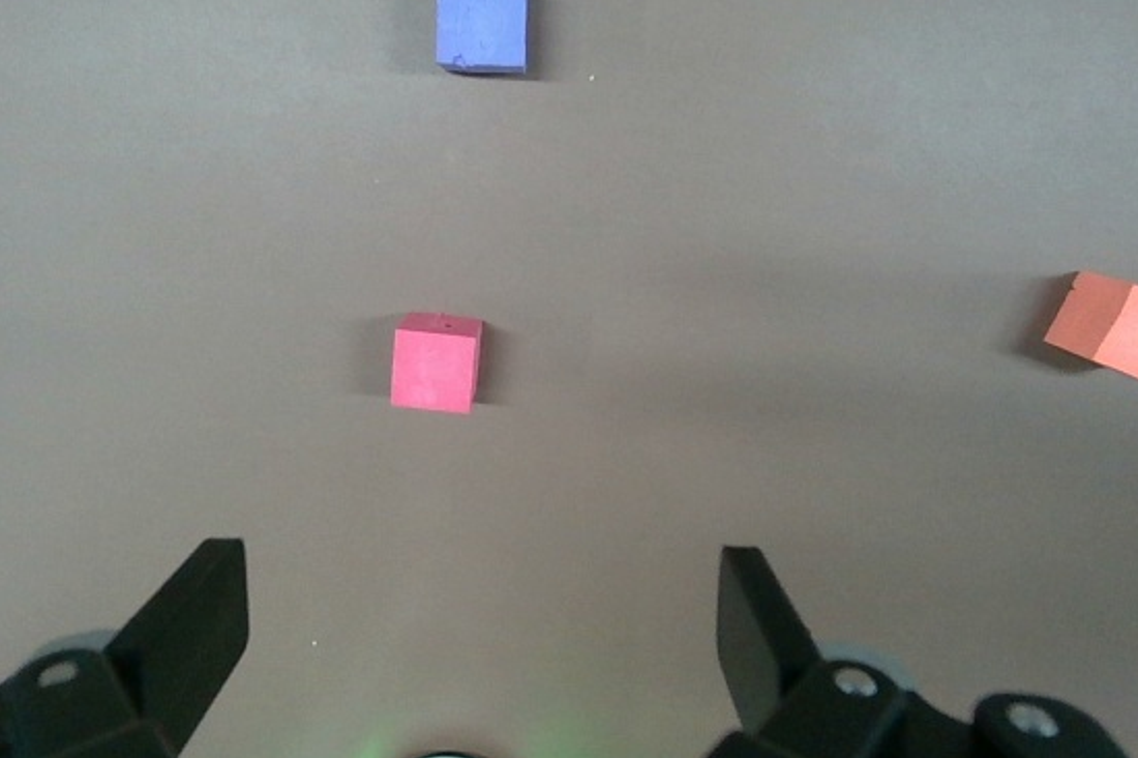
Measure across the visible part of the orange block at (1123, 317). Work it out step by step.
Real span ≈ 6.4 cm
Endpoints: (1104, 367), (1136, 284)
Span in the image = sqrt((1136 - 1104)^2 + (367 - 284)^2) = 89 px
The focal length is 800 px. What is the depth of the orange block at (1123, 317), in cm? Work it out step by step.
Distance = focal length * real span / span in the image = 800 * 6.4 / 89 = 57.5 cm
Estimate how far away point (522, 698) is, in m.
0.707
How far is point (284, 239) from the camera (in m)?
0.635
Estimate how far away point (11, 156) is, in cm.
62.4
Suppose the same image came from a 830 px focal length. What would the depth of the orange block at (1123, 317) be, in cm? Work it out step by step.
Distance = focal length * real span / span in the image = 830 * 6.4 / 89 = 59.7 cm
